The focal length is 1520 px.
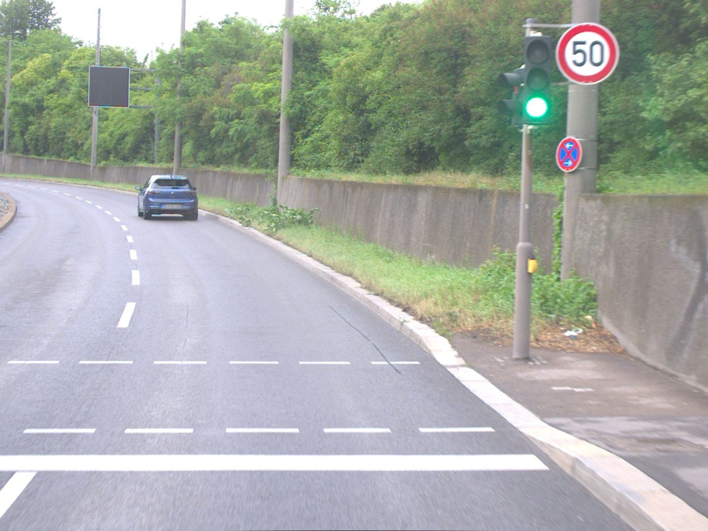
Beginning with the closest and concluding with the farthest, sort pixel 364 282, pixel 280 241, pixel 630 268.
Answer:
pixel 630 268, pixel 364 282, pixel 280 241

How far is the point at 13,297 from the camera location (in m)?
21.1

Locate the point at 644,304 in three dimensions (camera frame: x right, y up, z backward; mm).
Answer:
(2942, -395, -15390)

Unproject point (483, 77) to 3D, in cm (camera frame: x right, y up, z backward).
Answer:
(206, 297, -2414)

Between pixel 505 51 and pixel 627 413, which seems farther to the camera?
pixel 505 51

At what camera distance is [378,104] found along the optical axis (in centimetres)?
3825

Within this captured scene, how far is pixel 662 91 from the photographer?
66.9ft

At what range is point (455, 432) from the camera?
35.2ft

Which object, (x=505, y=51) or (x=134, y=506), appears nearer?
(x=134, y=506)

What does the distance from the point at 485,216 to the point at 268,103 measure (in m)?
28.3

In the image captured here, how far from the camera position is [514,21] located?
2390 cm

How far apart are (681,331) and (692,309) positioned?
0.32 meters

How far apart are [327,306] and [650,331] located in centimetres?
670

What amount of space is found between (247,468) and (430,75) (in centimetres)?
2056

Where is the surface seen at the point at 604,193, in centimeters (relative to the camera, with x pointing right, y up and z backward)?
(300, 86, -1820)

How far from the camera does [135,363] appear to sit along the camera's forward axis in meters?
14.7

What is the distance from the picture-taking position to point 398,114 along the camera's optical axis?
114 feet

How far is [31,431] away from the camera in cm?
1059

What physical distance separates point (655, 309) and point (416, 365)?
8.04ft

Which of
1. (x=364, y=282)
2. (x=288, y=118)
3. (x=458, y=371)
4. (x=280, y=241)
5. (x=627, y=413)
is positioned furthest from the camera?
(x=288, y=118)

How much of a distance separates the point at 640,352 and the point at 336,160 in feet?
98.9

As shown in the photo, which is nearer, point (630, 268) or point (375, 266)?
point (630, 268)

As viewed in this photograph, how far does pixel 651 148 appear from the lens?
798 inches
